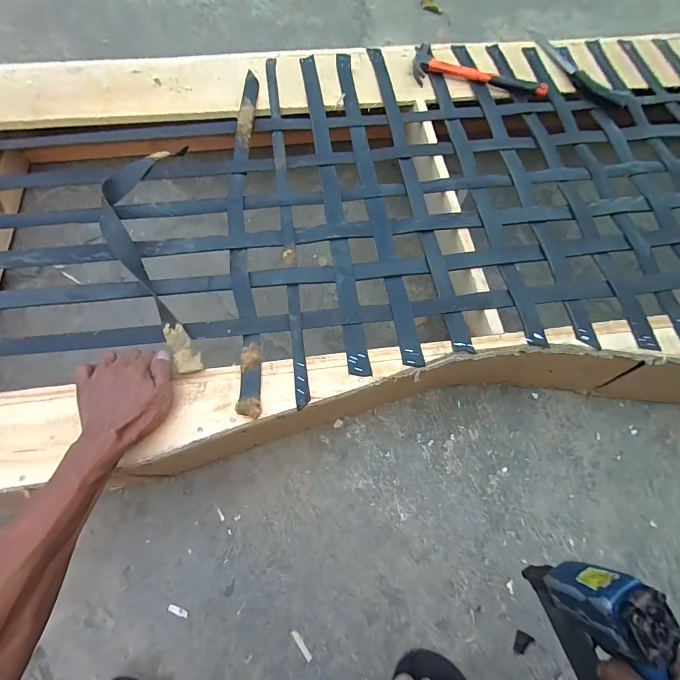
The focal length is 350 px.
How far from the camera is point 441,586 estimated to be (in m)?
0.502

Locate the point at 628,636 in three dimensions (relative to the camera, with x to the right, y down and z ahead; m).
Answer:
(0.226, 0.233, 0.277)

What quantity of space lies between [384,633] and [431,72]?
3.137 feet

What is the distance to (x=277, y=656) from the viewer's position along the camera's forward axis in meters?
0.474

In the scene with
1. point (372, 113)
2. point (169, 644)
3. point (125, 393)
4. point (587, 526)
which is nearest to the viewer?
point (125, 393)

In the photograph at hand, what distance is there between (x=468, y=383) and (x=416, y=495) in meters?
0.210

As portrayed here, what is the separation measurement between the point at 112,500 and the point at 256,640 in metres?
0.290

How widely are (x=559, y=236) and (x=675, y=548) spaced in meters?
0.502

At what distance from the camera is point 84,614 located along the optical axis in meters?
0.485

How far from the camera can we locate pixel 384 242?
1.794 ft

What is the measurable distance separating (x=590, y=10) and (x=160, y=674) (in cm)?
186.8

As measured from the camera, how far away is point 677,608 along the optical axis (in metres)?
0.512

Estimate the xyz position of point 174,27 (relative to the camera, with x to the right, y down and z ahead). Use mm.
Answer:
(-467, -883, 1005)

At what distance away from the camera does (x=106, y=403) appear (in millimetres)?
389

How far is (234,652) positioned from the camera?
474 millimetres

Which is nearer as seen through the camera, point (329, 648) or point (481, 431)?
point (329, 648)

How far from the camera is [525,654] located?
478 mm

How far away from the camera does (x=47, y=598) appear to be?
293mm

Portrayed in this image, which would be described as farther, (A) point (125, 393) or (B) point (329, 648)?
(B) point (329, 648)

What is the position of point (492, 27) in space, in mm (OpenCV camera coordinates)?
(457, -935, 1072)

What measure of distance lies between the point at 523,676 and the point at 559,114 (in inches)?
35.78

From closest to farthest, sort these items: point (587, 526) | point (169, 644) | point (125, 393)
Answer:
point (125, 393)
point (169, 644)
point (587, 526)

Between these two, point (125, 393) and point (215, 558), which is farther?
point (215, 558)
